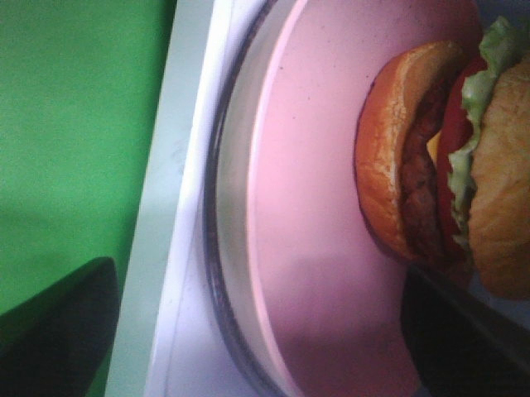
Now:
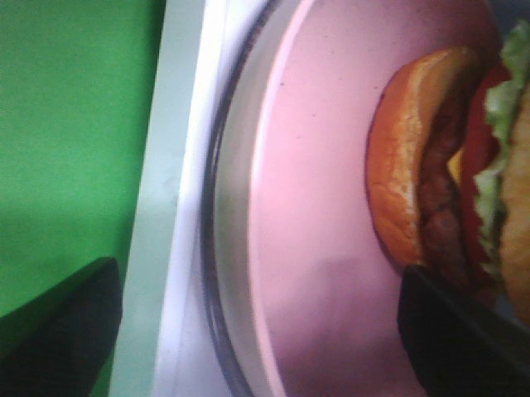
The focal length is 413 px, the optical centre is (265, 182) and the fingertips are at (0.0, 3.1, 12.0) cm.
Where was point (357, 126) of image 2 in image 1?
[348, 111]
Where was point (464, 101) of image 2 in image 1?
[445, 89]
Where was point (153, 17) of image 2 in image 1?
[165, 5]
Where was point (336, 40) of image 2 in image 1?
[332, 30]
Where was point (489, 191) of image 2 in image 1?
[461, 168]
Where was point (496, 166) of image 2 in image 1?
[468, 146]
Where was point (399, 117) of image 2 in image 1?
[386, 103]
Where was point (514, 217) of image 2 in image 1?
[482, 192]
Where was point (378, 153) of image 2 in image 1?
[366, 136]
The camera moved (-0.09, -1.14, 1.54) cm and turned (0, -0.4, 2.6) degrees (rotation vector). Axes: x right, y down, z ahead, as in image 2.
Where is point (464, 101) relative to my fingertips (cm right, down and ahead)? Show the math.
Same point in image 1: (445, 89)
Lens distortion: small
Corrected for the turn = (445, 89) rotated by (0, 0.4, -2.6) degrees = (444, 81)
Disparity in x = 444 − 464 = -20 px
Pixels from centre = 444 − 265 = 179 px
Depth = (focal length × move right − pixels from centre × move ahead) ÷ disparity = (413 × (-0.09) − 179 × 1.54) ÷ (-20) = (-37.17 − 275.66) ÷ (-20) = -312.83 ÷ (-20) = 15.6 cm
Right of the camera = (x − centre x) × depth ÷ focal length = (464 − 265) × 15.6 ÷ 413 = 7.5 cm
Down from the camera = (y − centre y) × depth ÷ focal length = (101 − 182) × 15.6 ÷ 413 = -3.1 cm
Offset = (right, down, depth) − fingertips = (7.5, -3.1, 15.6) − (0.0, 3.1, 12.0) = (7.5, -6.2, 3.6) cm
Is that point where the fingertips would close? no
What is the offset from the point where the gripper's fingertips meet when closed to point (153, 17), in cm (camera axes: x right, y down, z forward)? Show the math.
Same point in image 1: (165, 5)
Lens distortion: small
Corrected for the turn = (165, 5) rotated by (0, 0.4, -2.6) degrees = (160, 10)
Disparity in x = 160 − 153 = 7 px, too small to triangulate
Estimated depth ≈ 15.3 cm
Right of the camera = (x − centre x) × depth ÷ focal length = (153 − 265) × 15.3 ÷ 413 = -4.1 cm
Down from the camera = (y − centre y) × depth ÷ focal length = (17 − 182) × 15.3 ÷ 413 = -6.1 cm
Offset = (right, down, depth) − fingertips = (-4.1, -6.1, 15.3) − (0.0, 3.1, 12.0) = (-4.1, -9.2, 3.3) cm
Is that point where the fingertips would close? no
